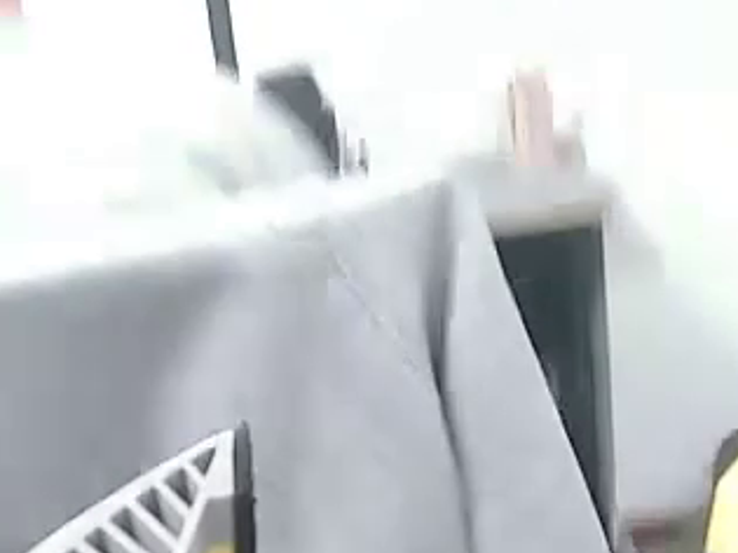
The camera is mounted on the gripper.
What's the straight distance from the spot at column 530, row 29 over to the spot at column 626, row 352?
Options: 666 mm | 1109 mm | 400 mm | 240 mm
666 mm
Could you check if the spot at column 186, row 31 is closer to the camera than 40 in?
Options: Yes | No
No
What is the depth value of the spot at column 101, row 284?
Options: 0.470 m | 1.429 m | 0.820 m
0.470 m
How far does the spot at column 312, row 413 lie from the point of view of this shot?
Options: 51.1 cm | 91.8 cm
51.1 cm
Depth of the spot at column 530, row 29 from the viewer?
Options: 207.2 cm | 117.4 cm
207.2 cm
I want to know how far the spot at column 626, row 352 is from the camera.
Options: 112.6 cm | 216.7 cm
216.7 cm
